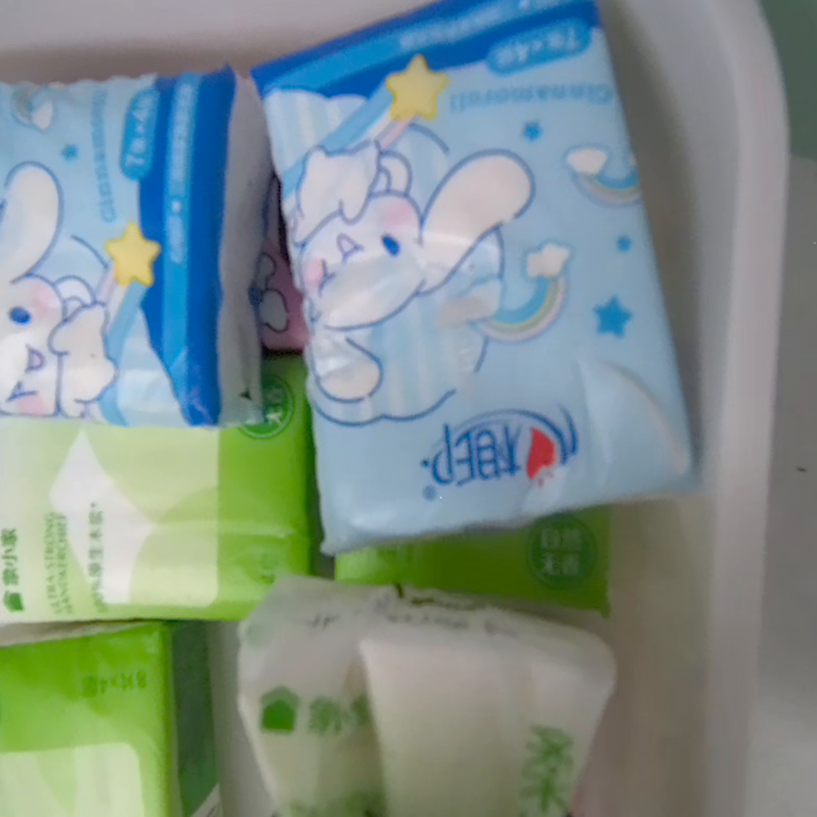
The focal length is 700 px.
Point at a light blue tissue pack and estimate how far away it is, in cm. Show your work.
Position in the image: (494, 370)
Edge pixels: (416, 12), (513, 523)
Span in the image = √((513 - 416)² + (523 - 12)²) = 520 px
Physical span ≈ 6.8 cm
Depth = focal length × physical span / span in the image = 700 × 6.8 / 520 = 9.2 cm
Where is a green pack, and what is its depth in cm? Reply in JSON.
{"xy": [83, 717], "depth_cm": 13.7}
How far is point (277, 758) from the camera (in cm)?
8.2
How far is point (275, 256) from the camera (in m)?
0.123
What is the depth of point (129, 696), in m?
0.136
